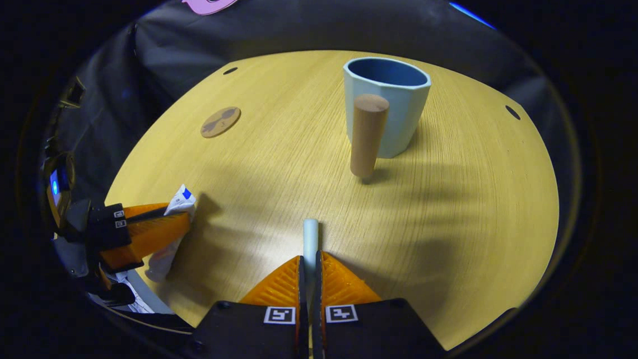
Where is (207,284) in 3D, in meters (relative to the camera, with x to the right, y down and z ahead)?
(-0.123, 0.133, 0.139)

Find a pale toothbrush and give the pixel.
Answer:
(310, 236)

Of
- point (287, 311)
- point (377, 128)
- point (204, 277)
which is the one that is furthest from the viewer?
point (204, 277)

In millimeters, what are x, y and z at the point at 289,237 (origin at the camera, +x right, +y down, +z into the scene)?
(-28, 62, 161)

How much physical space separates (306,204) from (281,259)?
66 mm

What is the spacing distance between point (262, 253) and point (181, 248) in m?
0.12

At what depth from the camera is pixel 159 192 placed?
21.5 centimetres

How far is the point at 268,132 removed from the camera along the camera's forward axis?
0.24 meters

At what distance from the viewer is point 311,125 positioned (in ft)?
0.76

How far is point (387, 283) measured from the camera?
4.94 inches

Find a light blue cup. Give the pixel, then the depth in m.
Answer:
[394,103], 0.120 m

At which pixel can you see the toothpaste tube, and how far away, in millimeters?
(180, 201), 151 millimeters

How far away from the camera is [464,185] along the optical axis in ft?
0.52

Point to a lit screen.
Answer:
(55,188)

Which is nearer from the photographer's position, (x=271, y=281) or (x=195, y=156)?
(x=271, y=281)

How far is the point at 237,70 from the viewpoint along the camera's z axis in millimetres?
433

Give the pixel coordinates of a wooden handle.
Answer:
(368, 134)

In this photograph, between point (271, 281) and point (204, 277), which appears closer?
point (271, 281)

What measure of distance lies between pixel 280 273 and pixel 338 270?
0.04 m

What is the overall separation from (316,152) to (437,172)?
144 millimetres

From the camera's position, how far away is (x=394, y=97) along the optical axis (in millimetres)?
115

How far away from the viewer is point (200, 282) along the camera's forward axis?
0.14 metres
